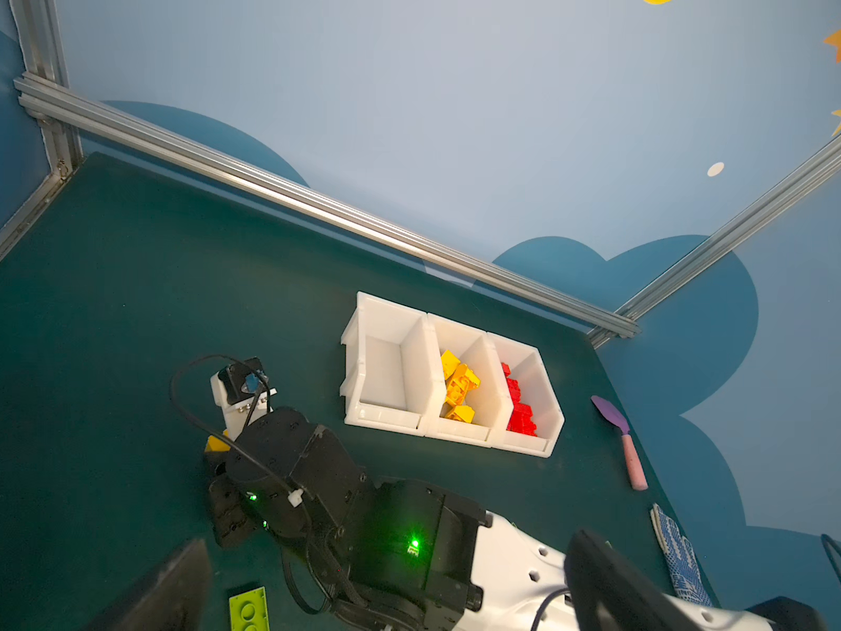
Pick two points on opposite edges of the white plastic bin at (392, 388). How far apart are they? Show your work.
Actual size ≈ 17.9 cm
Opposite edges: (383, 429), (403, 306)
Size in pixels = √((403 - 383)² + (429 - 306)²) = 125 px
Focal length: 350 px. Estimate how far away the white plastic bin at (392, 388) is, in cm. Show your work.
Distance = focal length × actual size / size in pixels = 350 × 17.9 / 125 = 50.1 cm
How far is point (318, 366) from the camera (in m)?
0.511
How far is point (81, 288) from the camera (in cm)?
42.5
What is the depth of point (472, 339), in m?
0.606
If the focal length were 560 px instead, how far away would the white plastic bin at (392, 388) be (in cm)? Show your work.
Distance = focal length × actual size / size in pixels = 560 × 17.9 / 125 = 80.2 cm
